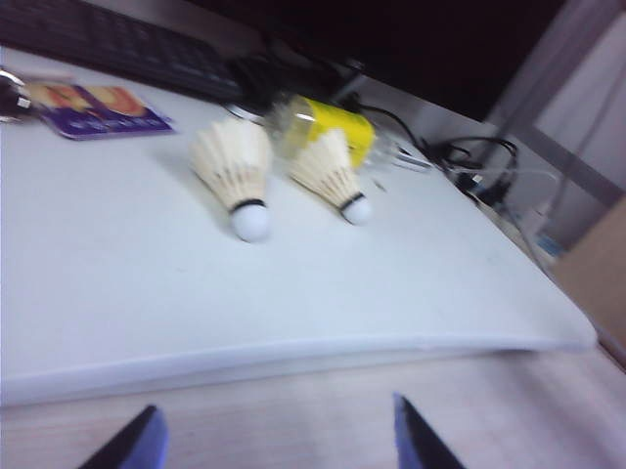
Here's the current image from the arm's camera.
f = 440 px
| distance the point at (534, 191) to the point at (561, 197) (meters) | 0.053 |
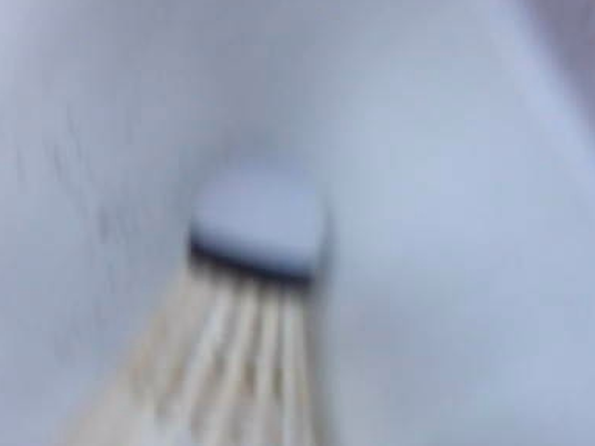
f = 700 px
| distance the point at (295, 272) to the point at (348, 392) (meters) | 0.029 |
